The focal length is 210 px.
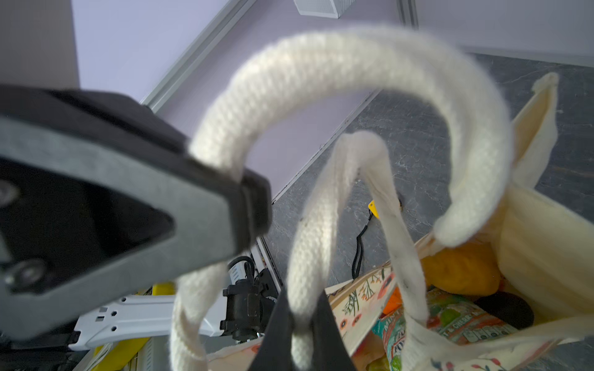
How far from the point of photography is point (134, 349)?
0.654 metres

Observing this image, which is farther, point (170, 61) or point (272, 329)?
point (170, 61)

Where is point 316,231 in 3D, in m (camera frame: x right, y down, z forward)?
(0.006, 0.017, 0.074)

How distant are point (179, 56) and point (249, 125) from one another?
487 millimetres

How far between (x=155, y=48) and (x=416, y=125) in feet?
1.910

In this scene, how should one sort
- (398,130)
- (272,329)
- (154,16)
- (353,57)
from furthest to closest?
(398,130) > (154,16) > (272,329) > (353,57)

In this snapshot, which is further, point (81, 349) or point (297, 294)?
point (81, 349)

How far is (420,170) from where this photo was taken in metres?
0.450

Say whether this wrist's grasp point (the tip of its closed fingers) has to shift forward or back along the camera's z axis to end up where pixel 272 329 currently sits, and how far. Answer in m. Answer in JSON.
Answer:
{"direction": "back", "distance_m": 0.026}

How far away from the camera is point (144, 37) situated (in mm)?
385

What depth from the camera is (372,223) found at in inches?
17.83

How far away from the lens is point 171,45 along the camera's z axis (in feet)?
1.341

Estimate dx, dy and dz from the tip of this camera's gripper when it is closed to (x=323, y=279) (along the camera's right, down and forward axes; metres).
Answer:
(0.009, -0.017, -0.021)

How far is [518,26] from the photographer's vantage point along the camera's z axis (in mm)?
434

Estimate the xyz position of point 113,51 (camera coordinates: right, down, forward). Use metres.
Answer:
(-0.337, -0.216, 0.376)

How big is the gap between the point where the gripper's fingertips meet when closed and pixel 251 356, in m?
0.142

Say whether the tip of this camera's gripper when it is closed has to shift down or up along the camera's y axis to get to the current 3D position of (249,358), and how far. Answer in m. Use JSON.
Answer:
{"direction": "down", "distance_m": 0.098}

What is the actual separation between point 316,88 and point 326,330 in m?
0.068

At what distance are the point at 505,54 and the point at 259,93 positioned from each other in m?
0.674

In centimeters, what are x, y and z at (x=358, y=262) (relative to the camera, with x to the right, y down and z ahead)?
(12.0, 16.3, 43.1)

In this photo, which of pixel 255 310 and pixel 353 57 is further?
pixel 255 310

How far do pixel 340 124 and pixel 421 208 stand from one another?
0.384 metres

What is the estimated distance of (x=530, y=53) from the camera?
437 mm

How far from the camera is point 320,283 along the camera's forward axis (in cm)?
7.4

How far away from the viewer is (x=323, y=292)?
0.080 meters

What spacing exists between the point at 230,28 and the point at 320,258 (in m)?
0.489

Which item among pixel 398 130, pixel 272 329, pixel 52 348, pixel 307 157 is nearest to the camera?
pixel 272 329
